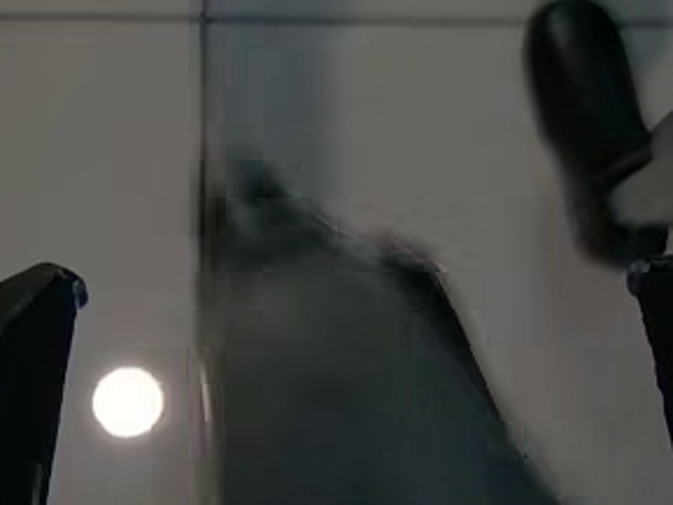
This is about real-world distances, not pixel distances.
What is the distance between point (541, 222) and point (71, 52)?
0.344m

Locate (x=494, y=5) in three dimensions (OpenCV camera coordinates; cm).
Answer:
(10.6, -16.7, 63.7)

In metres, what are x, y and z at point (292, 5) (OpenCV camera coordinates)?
(-0.030, -0.165, 0.622)

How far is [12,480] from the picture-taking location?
3.48 inches

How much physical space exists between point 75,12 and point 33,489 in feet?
1.816

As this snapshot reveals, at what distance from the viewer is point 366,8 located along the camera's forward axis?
626 millimetres

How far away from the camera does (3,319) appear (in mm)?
91

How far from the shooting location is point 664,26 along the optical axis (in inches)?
26.21

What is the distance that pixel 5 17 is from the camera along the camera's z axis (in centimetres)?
59.4

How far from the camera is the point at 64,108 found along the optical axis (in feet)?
2.010

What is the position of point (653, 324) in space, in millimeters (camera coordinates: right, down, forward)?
(37, 8, 116)

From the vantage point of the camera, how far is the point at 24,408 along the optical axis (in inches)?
3.64

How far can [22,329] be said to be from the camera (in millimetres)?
93

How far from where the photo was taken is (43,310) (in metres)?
0.101
